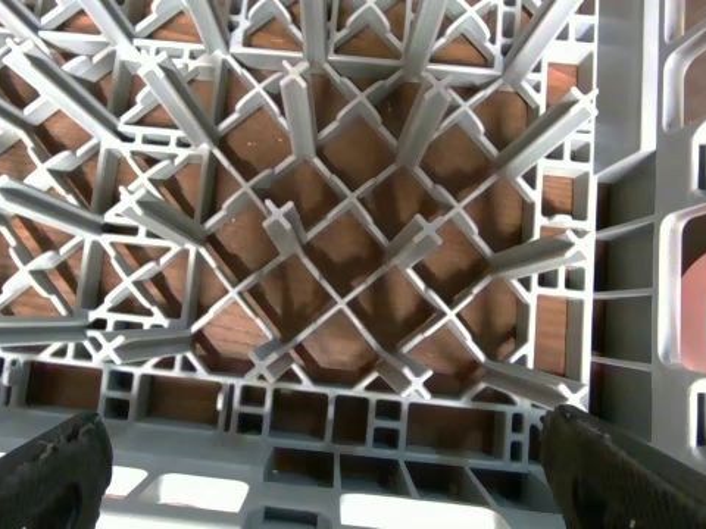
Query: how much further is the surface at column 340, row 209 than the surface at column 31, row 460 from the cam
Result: ~17.7 cm.
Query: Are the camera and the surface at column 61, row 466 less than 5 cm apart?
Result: No.
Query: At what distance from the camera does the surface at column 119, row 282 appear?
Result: ~24.8 cm.
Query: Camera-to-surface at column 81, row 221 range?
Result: ~22.3 cm.
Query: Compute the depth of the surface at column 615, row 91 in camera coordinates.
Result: ~24.4 cm.
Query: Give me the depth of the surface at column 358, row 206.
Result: ~24.5 cm.
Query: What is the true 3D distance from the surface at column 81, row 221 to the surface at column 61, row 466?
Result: ~17.8 cm.
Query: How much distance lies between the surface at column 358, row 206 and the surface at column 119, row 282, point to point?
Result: ~13.4 cm.
